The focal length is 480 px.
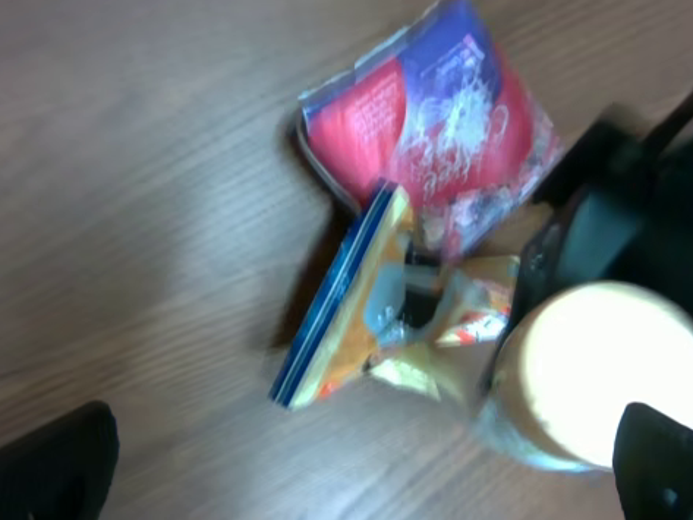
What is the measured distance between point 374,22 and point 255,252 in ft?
0.570

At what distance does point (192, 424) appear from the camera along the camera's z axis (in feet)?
0.951

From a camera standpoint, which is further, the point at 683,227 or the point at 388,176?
the point at 388,176

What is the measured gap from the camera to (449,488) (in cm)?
34.7

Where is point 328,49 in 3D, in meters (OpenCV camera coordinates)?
(-0.011, -0.138, 0.310)

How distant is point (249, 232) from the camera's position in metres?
0.298

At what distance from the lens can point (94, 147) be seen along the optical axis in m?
0.270

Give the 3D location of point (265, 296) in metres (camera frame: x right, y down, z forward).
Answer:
(-0.051, 0.023, 0.302)

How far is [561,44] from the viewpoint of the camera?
0.368m

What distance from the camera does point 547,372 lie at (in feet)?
0.422

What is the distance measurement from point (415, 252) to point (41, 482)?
228 mm

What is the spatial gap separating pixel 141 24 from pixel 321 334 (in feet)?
0.678

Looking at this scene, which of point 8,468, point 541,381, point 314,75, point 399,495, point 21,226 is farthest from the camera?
point 399,495

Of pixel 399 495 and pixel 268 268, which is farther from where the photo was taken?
pixel 399 495

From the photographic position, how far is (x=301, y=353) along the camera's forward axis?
9.56 inches

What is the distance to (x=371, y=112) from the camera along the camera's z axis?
0.850ft

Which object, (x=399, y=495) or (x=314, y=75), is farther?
(x=399, y=495)

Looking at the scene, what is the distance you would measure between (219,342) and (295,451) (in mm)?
89

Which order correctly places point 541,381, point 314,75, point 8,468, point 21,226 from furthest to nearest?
point 314,75, point 21,226, point 541,381, point 8,468

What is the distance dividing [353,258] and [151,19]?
18.4cm

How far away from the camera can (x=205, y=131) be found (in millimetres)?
288

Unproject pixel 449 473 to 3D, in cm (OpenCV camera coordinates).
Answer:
(7.6, 15.7, 34.7)
